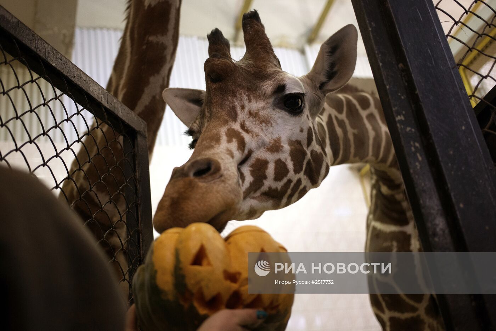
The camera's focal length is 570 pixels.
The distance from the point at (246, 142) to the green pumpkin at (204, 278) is 16.1 inches.
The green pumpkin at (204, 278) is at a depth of 33.5 inches.
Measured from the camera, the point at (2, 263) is 28.5 inches away.
